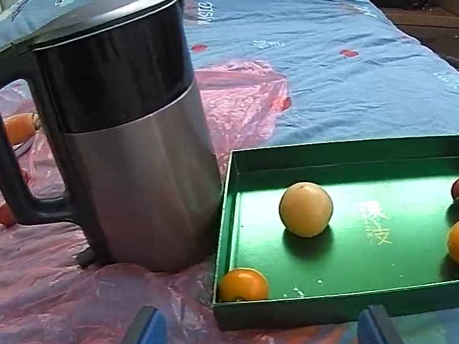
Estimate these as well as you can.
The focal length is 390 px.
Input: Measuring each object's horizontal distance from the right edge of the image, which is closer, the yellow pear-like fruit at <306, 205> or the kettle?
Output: the yellow pear-like fruit
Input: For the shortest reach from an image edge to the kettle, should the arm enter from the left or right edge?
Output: left
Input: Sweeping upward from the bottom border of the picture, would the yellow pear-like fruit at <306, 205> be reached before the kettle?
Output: yes
